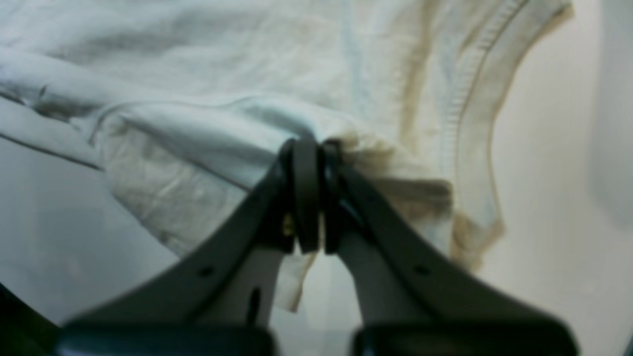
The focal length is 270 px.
the point at column 323, row 273 observed depth ... 19 centimeters
the point at column 574, row 97 camera range ... 16 centimeters
depth to the point at column 470, row 237 ... 17 centimeters
